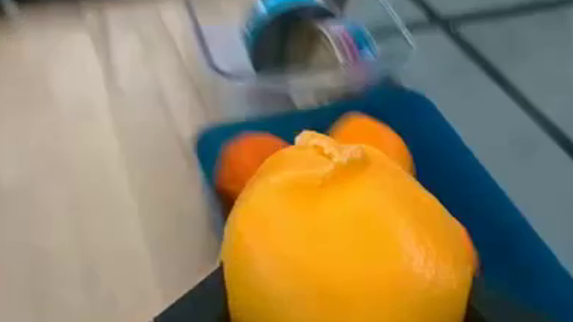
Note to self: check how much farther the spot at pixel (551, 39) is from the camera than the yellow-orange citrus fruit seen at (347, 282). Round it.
Roughly 210cm.

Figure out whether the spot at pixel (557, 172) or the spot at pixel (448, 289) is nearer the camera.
The spot at pixel (448, 289).

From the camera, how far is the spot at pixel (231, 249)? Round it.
Roughly 9cm.

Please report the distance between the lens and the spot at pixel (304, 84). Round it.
Roughly 37cm.

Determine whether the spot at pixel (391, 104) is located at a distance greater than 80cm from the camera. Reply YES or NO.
NO.

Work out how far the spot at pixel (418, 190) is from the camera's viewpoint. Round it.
Roughly 9cm.

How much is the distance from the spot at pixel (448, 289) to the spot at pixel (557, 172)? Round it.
Roughly 175cm.

